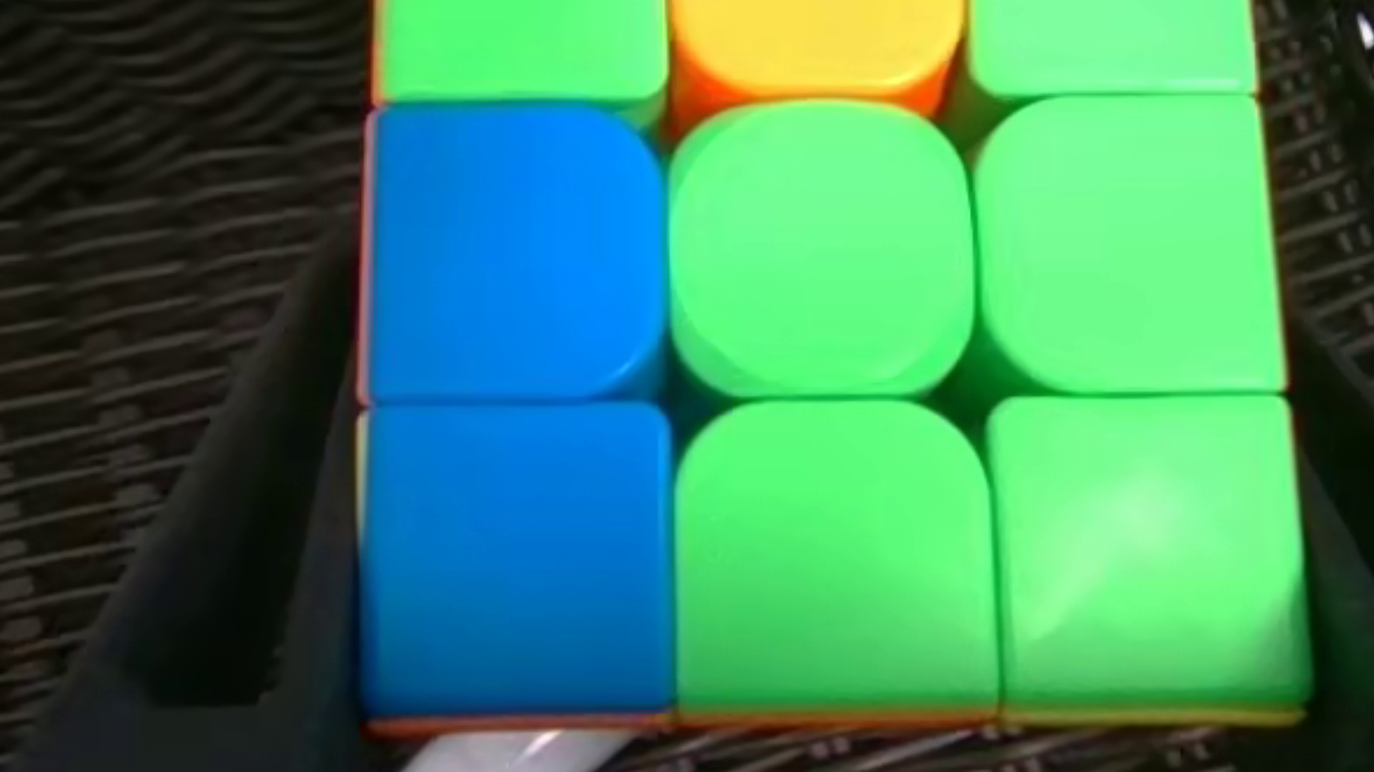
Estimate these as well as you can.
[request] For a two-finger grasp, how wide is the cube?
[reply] 2.0 cm
